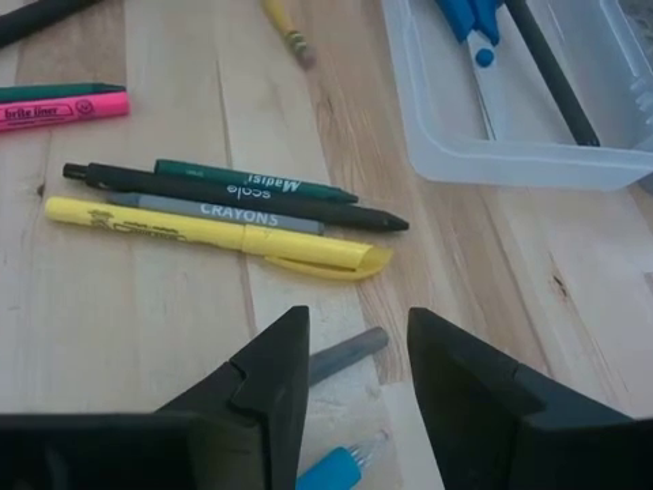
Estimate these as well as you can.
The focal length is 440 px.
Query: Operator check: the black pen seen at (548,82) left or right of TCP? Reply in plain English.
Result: The black pen seen at (548,82) lies to the gripper's right.
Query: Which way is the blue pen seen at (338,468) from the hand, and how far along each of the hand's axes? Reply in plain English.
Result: From the current fingertip position, the blue pen seen at (338,468) is reached by moving 0.4cm left, 6.5cm down and 1.7cm forward.
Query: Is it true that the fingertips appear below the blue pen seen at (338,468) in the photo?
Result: No.
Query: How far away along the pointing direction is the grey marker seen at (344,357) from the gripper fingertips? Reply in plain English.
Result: For the fingertips to be even with the grey marker seen at (344,357), the arm must advance 4.9cm.
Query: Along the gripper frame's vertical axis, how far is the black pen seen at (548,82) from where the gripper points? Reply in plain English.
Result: In the gripper frame, the vertical correction needed to align with the black pen seen at (548,82) is 5.6cm up.
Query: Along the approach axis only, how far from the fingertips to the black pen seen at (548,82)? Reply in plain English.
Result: The remaining forward travel before the fingers are even with the black pen seen at (548,82) is 17.2cm.
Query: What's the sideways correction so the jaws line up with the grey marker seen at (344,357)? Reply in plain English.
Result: The left/right displacement of the grey marker seen at (344,357) relative to the tool tip is 0.1cm left.
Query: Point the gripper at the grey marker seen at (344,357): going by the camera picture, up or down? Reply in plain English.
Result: To be aimed dead at the grey marker seen at (344,357), I should move in my camera view down.
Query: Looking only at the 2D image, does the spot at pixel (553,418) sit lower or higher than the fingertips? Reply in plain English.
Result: In the 2D image, the spot at pixel (553,418) appears lower than the fingertips.
